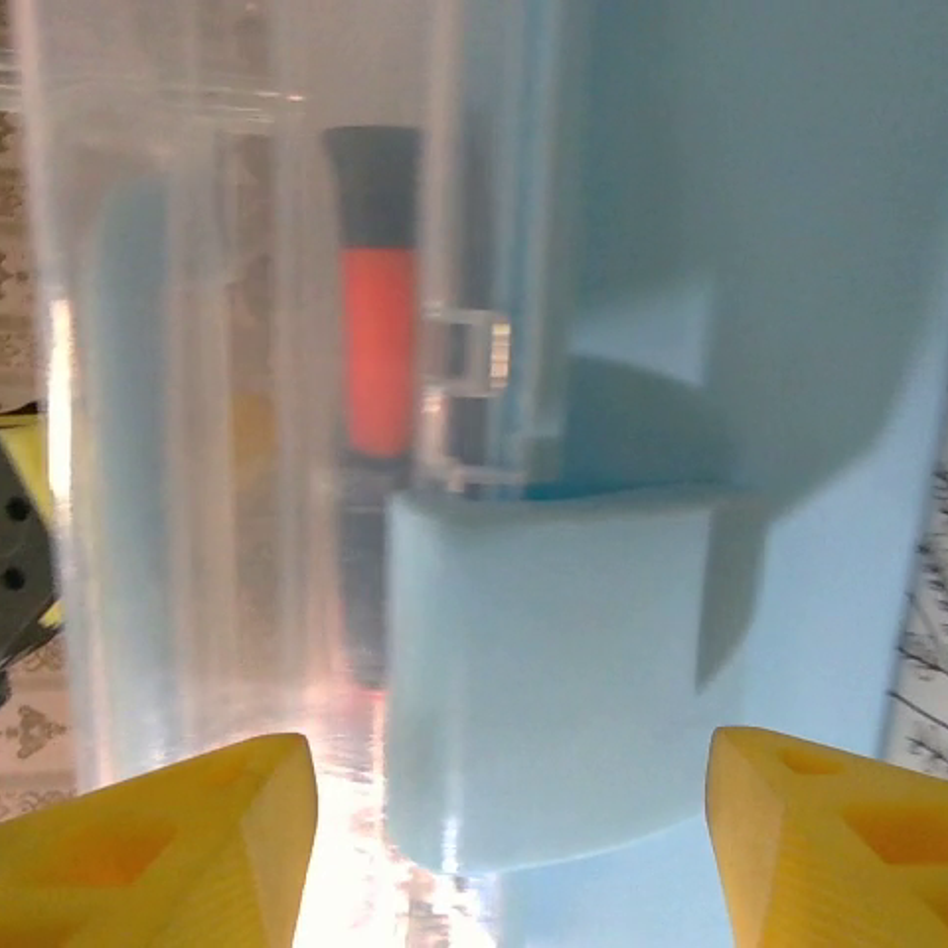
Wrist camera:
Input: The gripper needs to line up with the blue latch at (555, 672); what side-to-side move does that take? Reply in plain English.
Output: Just about 6 millimeters to the right.
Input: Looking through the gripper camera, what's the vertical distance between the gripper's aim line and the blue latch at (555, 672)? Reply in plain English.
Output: About 8 millimeters up.
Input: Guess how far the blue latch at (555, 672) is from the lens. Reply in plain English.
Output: Depth: 98 millimeters.
